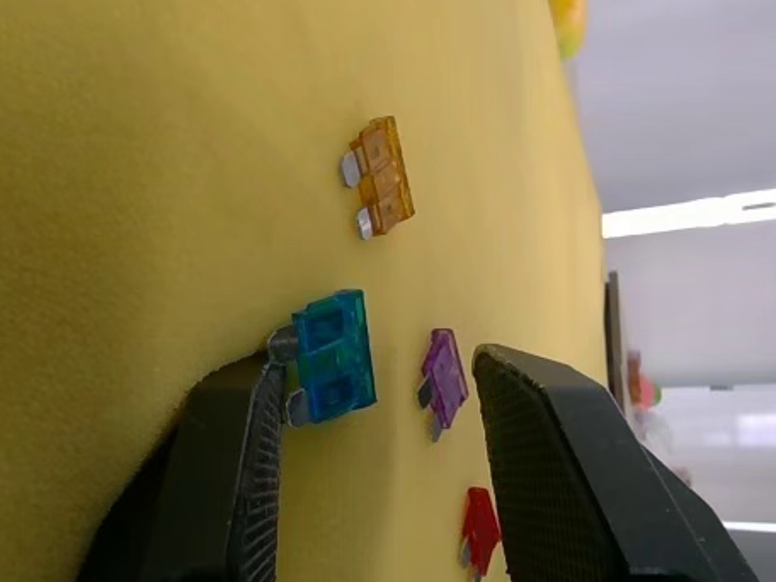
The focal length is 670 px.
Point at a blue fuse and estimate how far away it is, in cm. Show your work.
Location: (332, 354)
Endpoints: (309, 303), (342, 415)
Size in pixels = √((342 − 309)² + (415 − 303)²) = 117 px
Real size ≈ 1.7 cm
Distance = focal length × real size / size in pixels = 670 × 1.7 / 117 = 9.7 cm
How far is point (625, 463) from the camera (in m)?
0.064
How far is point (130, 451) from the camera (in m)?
0.069
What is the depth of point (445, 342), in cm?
14.5
